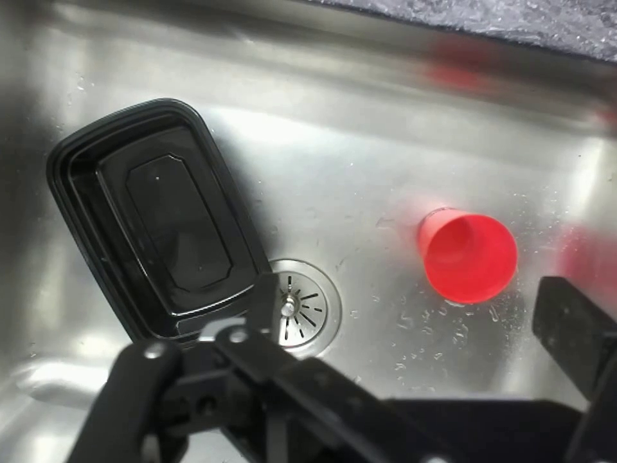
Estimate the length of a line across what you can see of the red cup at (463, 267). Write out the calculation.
Actual size ≈ 7.5 cm
Edges: (456, 302), (474, 213)
Apparent size = √((474 - 456)² + (302 - 213)²) = 91 px
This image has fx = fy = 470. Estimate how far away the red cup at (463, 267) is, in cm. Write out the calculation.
Distance from the camera = focal length · actual size / apparent size = 470 · 7.5 / 91 = 38.7 cm
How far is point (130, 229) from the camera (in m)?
0.460
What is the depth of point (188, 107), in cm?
39.8
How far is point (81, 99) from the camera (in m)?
0.436
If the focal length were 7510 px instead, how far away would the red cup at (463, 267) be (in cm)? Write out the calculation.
Distance from the camera = focal length · actual size / apparent size = 7510 · 7.5 / 91 = 619.0 cm
